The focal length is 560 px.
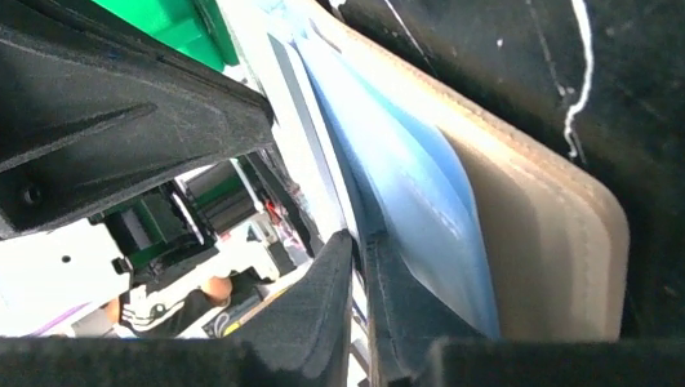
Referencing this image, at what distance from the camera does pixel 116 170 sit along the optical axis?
17.4 centimetres

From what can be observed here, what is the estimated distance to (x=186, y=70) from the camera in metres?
0.164

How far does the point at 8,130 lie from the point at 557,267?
151 mm

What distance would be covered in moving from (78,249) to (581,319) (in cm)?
45.0

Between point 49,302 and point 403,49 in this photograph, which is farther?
point 49,302

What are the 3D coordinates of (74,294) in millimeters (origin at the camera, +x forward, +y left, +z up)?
(445, 208, -78)

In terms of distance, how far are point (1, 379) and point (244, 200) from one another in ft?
1.614

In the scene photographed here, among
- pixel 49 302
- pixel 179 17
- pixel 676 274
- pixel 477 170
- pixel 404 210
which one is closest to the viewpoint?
pixel 676 274

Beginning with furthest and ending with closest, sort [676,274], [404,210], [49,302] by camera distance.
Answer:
[49,302]
[404,210]
[676,274]

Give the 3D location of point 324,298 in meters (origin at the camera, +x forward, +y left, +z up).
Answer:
(0.098, 0.003, -0.018)

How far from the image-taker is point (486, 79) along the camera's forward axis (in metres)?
0.070

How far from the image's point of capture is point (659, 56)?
4.4 centimetres

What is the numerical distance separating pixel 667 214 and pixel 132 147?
15.0cm

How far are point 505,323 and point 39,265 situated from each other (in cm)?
43.0

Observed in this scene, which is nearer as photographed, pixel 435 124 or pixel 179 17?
pixel 435 124

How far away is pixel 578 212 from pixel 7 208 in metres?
0.156

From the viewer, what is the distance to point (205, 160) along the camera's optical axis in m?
0.174

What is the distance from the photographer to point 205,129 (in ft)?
0.555

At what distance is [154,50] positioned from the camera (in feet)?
0.531

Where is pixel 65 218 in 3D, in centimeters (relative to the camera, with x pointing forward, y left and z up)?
(16.8, 8.2, -0.7)

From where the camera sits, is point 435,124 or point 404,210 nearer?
point 435,124

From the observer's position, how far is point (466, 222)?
0.089 meters

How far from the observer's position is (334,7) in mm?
105
